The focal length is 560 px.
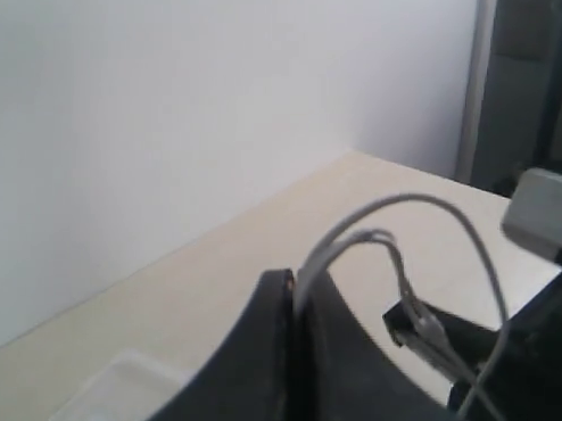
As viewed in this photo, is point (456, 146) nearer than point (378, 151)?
No

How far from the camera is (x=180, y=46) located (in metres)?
0.685

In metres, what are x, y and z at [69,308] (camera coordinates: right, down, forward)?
(-0.260, 0.120, 0.711)

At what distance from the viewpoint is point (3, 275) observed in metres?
0.626

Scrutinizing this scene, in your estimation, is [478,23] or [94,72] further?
[478,23]

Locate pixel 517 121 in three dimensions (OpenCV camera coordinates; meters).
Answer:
(1.323, -0.501, 3.109)

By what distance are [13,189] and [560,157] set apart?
105.23 inches

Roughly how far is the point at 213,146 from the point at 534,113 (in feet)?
9.505

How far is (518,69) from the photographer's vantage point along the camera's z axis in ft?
12.526

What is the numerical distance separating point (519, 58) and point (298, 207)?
3242mm

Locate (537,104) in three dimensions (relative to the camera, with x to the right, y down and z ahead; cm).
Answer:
(153.3, -63.6, 330.8)

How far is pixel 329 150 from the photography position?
41.03 inches

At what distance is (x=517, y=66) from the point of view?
3.851 metres

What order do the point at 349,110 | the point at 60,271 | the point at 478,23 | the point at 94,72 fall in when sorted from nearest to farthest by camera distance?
the point at 94,72, the point at 60,271, the point at 349,110, the point at 478,23

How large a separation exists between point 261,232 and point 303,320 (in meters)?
0.764

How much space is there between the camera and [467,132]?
1.532 meters

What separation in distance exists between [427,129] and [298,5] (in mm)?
625

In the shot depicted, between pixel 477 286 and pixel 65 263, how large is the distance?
0.519 meters

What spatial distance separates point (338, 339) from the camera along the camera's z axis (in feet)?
0.290

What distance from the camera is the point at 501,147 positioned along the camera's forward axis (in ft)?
9.279

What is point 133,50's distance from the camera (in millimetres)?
637

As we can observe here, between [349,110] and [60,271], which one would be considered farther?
[349,110]

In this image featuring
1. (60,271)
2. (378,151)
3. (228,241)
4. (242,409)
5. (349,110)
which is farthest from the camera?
(378,151)
